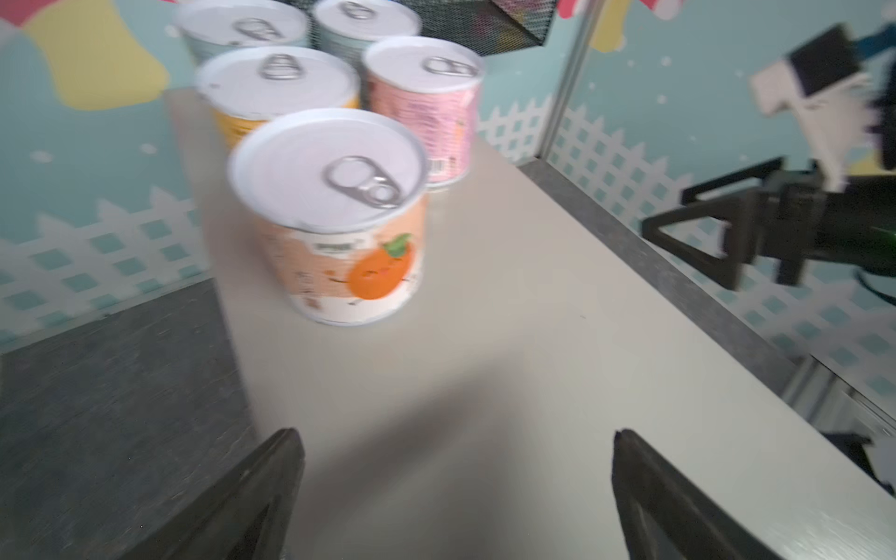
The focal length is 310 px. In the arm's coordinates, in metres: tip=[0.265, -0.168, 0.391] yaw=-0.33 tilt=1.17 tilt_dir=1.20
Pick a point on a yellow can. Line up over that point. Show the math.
Yellow can: pixel (259, 84)
Going straight down, the gripper lands at: (442, 473)
Error right in the picture ≈ -0.101 m
Error up in the picture ≈ 0.148 m
Picture right, in the arm's axes = (cos(yaw), sin(yaw)) = (cos(-0.33), sin(-0.33)) = (0.946, -0.324)
Picture up, in the arm's axes = (-sin(yaw), cos(yaw)) = (0.324, 0.946)
Move = error right · picture right + error up · picture up = -0.101 · (0.946, -0.324) + 0.148 · (0.324, 0.946) = (-0.048, 0.173) m
Goal = tip + move = (0.265, -0.168) + (-0.048, 0.173) = (0.217, 0.005) m
Length of the move = √((-0.048)² + 0.173²) = 0.180 m
Lined up before the move (within 0.02 m)? 0.180 ≥ 0.02, so no
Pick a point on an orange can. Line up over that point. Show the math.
Orange can: pixel (328, 171)
Going straight down, the gripper lands at: (442, 473)
Error right in the picture ≈ -0.052 m
Error up in the picture ≈ 0.086 m
Picture right, in the arm's axes = (cos(yaw), sin(yaw)) = (cos(-0.33), sin(-0.33)) = (0.946, -0.324)
Picture up, in the arm's axes = (-sin(yaw), cos(yaw)) = (0.324, 0.946)
Move = error right · picture right + error up · picture up = -0.052 · (0.946, -0.324) + 0.086 · (0.324, 0.946) = (-0.021, 0.098) m
Goal = tip + move = (0.265, -0.168) + (-0.021, 0.098) = (0.244, -0.070) m
Length of the move = √((-0.021)² + 0.098²) = 0.100 m
Lined up before the move (within 0.02 m)? 0.100 ≥ 0.02, so no
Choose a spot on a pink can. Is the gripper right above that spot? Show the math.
Pink can: pixel (424, 74)
Going straight down, the gripper lands at: (442, 473)
Error right in the picture ≈ -0.019 m
Error up in the picture ≈ 0.183 m
Picture right, in the arm's axes = (cos(yaw), sin(yaw)) = (cos(-0.33), sin(-0.33)) = (0.946, -0.324)
Picture up, in the arm's axes = (-sin(yaw), cos(yaw)) = (0.324, 0.946)
Move = error right · picture right + error up · picture up = -0.019 · (0.946, -0.324) + 0.183 · (0.324, 0.946) = (0.041, 0.179) m
Goal = tip + move = (0.265, -0.168) + (0.041, 0.179) = (0.306, 0.011) m
Length of the move = √(0.041² + 0.179²) = 0.184 m
Lined up (within 0.02 m)? 0.184 ≥ 0.02, so no
